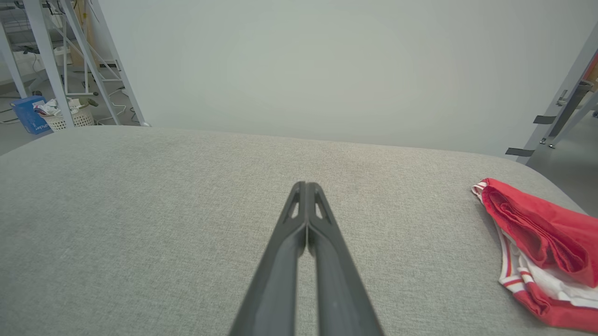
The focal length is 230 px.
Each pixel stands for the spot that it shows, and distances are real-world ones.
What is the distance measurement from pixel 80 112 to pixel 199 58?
1166mm

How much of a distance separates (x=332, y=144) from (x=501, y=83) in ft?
1.37

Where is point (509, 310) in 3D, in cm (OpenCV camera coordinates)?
(18.9, 12.8, 19.4)

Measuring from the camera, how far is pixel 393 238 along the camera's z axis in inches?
10.04

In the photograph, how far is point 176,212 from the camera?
0.29 meters

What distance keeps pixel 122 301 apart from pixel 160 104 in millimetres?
717

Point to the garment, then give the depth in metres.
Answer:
(542, 233), 0.217 metres

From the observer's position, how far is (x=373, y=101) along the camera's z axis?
593 millimetres

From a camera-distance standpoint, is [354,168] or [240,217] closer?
[240,217]

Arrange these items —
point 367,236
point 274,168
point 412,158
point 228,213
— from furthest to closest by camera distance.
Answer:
point 412,158 > point 274,168 > point 228,213 > point 367,236

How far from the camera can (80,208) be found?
0.29 meters

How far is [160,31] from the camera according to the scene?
618 mm

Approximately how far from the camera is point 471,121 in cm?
56.6

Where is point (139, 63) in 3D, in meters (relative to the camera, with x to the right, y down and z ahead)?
(-0.487, -0.317, 0.692)

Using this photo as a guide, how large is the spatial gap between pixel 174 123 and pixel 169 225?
24.99 inches

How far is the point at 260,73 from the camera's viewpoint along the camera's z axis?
62.1 cm

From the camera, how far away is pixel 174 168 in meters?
0.36

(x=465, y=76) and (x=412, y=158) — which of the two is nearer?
(x=412, y=158)
